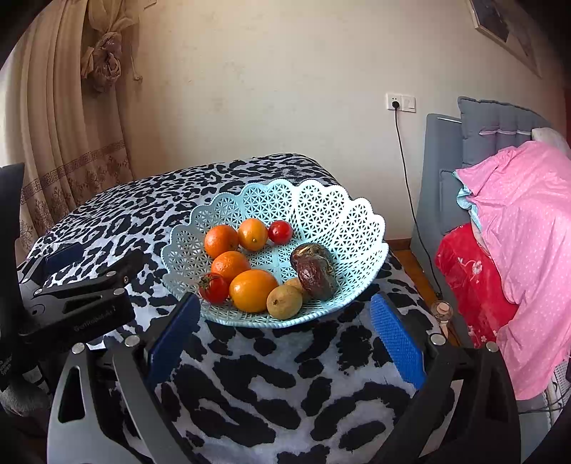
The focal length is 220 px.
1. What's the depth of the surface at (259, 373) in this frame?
13.8 cm
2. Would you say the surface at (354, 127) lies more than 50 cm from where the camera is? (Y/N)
Y
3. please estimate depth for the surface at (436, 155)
87.3 cm
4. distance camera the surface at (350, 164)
105.3 cm
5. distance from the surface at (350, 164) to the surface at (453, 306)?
88.0 cm
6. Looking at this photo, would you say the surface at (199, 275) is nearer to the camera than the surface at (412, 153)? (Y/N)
Y
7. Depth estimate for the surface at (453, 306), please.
76.1 cm
